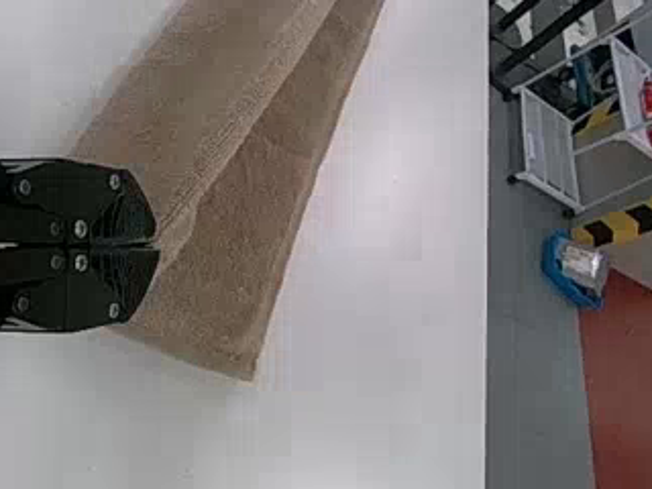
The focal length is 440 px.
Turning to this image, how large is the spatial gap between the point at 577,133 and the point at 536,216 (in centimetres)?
61.8

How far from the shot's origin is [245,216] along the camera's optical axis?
1.122ft

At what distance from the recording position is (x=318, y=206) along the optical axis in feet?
1.257

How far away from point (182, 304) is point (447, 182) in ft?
1.031

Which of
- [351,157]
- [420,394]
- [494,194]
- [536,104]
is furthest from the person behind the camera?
[536,104]

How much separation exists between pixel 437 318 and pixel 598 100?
2475mm

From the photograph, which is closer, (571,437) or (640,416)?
(571,437)

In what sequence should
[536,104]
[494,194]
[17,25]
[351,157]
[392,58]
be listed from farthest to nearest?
[536,104], [494,194], [392,58], [351,157], [17,25]

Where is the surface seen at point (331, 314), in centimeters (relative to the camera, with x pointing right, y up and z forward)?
(0.4, -5.6, 35.4)

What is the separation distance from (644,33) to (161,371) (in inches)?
107.19

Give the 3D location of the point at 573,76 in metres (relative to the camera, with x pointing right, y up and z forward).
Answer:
(1.404, 0.956, 2.552)

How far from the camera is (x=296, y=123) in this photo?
1.311 feet

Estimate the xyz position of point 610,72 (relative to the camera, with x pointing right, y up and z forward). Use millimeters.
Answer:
(1480, 899, 2350)

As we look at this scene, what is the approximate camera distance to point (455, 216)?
1.549 ft

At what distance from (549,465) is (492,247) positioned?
818 mm

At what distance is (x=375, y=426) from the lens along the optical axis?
34.2 centimetres

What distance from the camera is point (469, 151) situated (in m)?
0.523

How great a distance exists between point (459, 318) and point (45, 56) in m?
0.403

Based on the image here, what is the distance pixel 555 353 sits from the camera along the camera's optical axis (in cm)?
182.6

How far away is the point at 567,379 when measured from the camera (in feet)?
5.952

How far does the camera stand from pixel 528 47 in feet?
7.031

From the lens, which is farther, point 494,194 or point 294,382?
point 494,194

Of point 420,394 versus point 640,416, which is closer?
point 420,394
